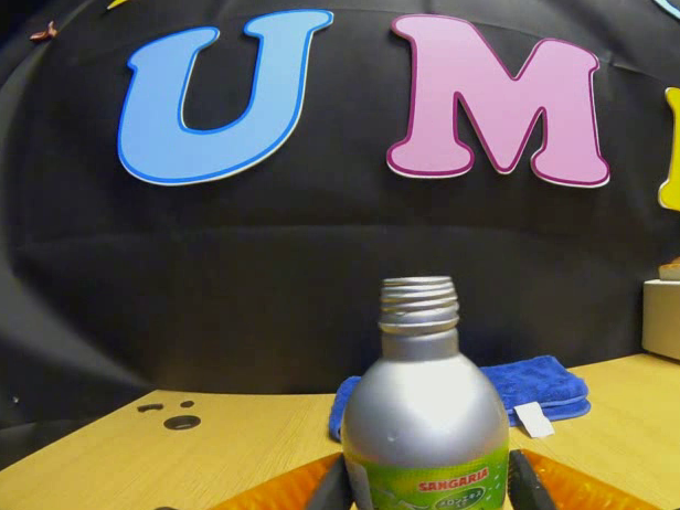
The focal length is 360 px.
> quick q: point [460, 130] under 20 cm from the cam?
No.
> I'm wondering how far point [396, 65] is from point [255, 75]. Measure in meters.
About 0.189 m apart.
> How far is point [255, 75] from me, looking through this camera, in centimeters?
The camera is 41.5 cm from point [255, 75].
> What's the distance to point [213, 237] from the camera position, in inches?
It's roughly 17.7 in from the lens.
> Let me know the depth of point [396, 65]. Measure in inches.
Around 16.5 in.
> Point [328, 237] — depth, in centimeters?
That's 45.0 cm.
